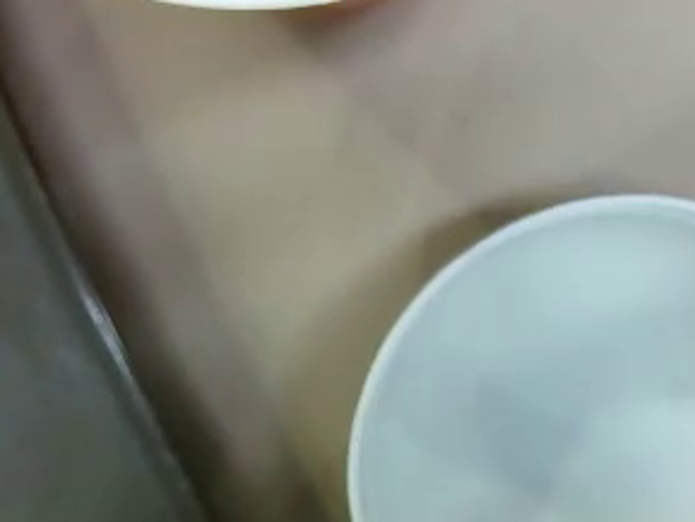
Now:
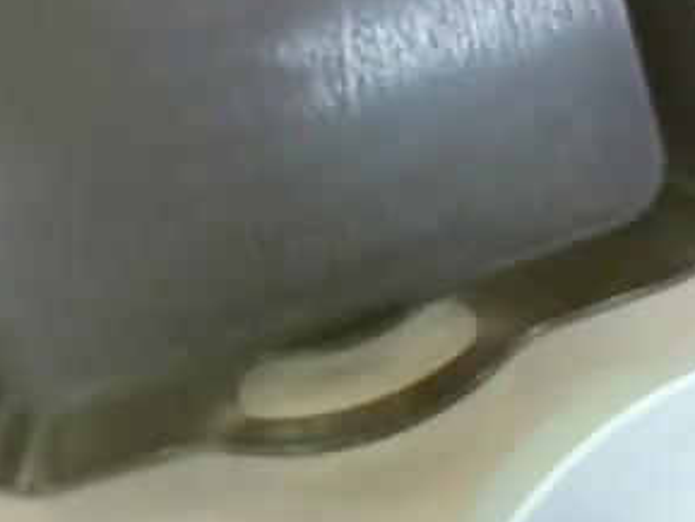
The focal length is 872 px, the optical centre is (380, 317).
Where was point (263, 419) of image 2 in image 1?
out of view
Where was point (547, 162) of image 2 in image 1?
out of view
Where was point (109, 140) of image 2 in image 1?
out of view
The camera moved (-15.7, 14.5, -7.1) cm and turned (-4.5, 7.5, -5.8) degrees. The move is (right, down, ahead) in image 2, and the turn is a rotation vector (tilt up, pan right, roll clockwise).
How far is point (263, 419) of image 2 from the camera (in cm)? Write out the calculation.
Same point in image 1: out of view, so can't triangulate
Estimated depth: about 28.2 cm
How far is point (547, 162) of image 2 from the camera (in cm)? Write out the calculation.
Same point in image 1: out of view, so can't triangulate
Estimated depth: about 29.1 cm
